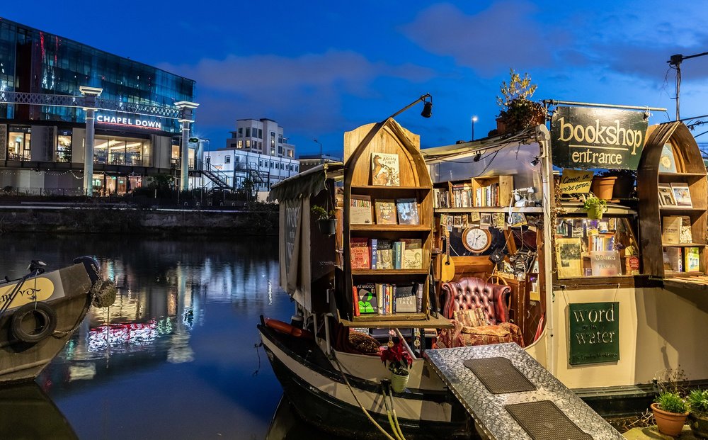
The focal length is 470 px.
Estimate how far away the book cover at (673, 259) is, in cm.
706.6
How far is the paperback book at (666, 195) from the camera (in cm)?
702.7
